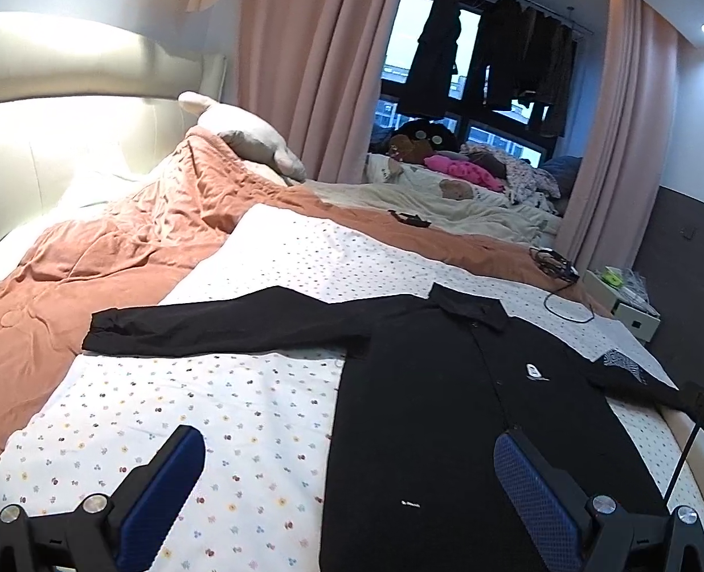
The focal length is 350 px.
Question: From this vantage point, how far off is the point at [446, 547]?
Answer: 0.233 m.

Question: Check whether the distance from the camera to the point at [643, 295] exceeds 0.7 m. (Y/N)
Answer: Y.

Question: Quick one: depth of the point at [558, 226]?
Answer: 1.718 m.

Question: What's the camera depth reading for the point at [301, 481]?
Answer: 0.292 m.

